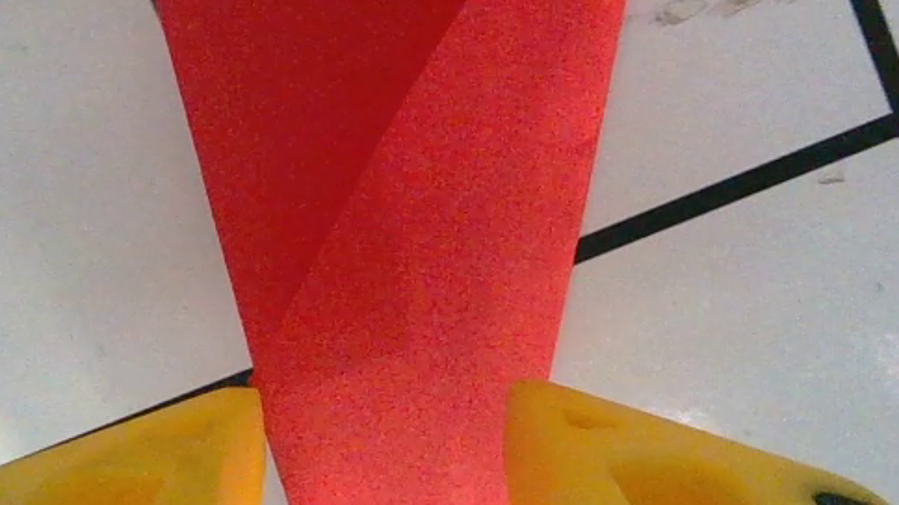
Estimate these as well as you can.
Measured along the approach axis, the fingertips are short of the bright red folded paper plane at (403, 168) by 3 cm.
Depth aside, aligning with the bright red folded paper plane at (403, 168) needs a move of 0 cm right and 2 cm up.
